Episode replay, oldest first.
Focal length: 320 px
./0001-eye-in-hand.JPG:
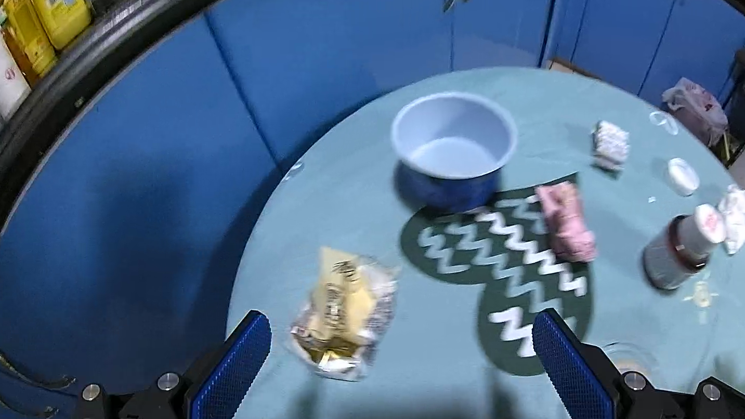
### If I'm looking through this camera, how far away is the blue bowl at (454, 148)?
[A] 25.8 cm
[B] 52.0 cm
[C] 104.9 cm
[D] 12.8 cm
[A]

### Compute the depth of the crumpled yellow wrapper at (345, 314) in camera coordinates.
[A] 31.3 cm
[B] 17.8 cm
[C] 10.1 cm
[B]

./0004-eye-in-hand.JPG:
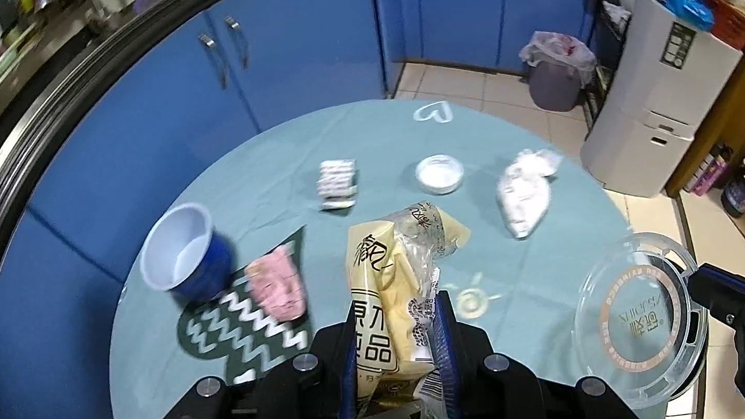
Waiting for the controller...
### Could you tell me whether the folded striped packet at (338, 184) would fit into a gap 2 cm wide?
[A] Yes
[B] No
[B]

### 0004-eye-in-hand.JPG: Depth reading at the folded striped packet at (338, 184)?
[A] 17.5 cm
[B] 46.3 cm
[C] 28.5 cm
[C]

